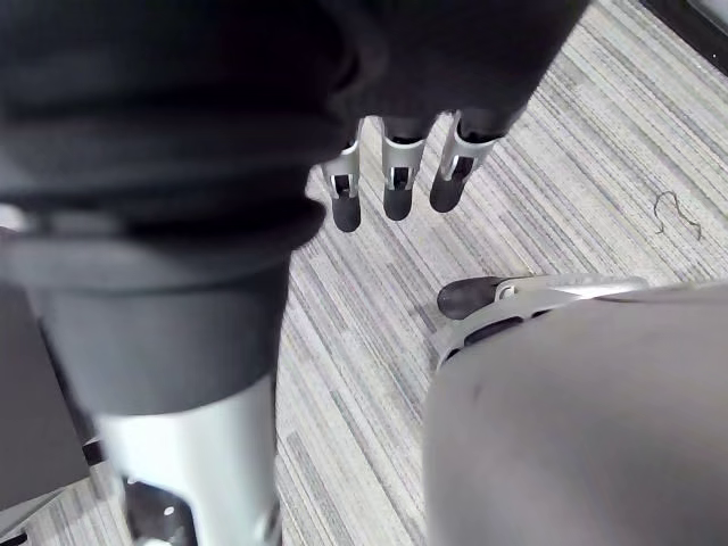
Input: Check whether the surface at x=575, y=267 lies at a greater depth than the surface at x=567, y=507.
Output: Yes
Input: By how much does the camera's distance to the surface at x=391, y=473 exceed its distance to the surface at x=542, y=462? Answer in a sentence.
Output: The surface at x=391, y=473 sits 470 mm further back.
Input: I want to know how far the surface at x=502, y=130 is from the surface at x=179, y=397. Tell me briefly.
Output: ~123 mm
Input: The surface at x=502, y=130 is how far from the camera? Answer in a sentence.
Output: The camera is 117 mm from the surface at x=502, y=130.
